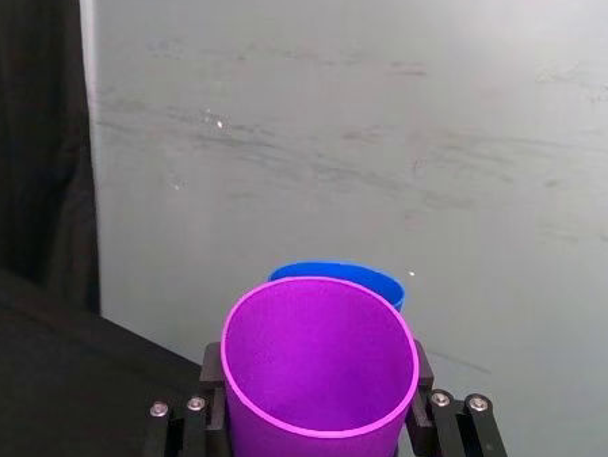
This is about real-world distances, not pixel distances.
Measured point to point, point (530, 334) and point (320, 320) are 503 mm apart.
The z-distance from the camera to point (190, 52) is 786 mm.
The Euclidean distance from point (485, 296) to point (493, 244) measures 61 mm.
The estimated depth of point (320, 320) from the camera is 168 mm.
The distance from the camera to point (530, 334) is 601 mm.
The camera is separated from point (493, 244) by 600 mm.
